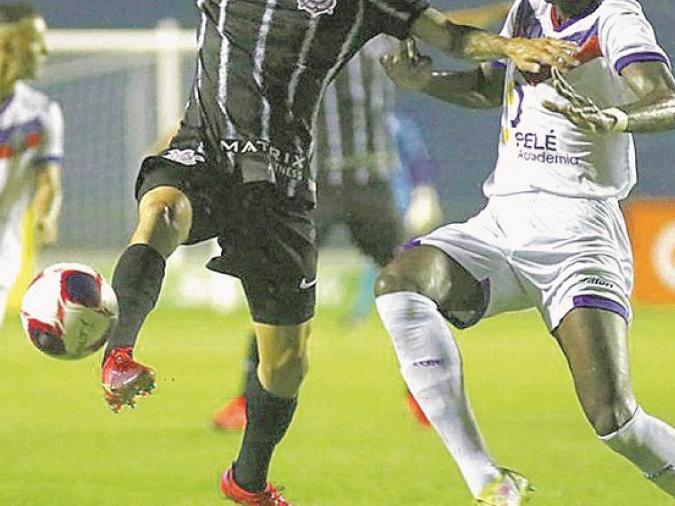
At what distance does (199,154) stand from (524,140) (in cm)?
103

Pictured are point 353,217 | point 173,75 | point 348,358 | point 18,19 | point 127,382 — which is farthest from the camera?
point 173,75

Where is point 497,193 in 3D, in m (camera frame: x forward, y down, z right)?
(13.73, -0.19, 0.51)

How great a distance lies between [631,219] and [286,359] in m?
26.3

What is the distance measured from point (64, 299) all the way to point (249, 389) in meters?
2.77

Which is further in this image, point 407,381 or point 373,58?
point 373,58

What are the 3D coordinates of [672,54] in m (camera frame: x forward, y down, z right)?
(52.30, -2.42, 4.10)

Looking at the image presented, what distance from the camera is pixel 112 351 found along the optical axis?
40.7 feet

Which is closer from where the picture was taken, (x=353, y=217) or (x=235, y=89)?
(x=235, y=89)

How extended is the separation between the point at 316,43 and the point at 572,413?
37.7ft

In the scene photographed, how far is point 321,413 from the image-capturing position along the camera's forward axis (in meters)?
24.9

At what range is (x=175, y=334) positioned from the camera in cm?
3528

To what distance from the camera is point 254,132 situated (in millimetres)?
13620

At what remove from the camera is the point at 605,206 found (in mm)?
13492

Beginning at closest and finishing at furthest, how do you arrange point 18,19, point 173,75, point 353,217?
point 18,19 → point 353,217 → point 173,75

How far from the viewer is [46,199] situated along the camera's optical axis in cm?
1983

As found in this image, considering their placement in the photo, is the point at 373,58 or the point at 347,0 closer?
the point at 347,0

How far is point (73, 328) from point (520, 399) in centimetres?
1406

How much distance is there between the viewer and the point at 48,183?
2000 cm

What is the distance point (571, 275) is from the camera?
13.2 m

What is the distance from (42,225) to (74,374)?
10.9 metres

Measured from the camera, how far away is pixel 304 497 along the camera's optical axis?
18356mm

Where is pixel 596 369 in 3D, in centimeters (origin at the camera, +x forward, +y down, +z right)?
(1287, 35, 78)
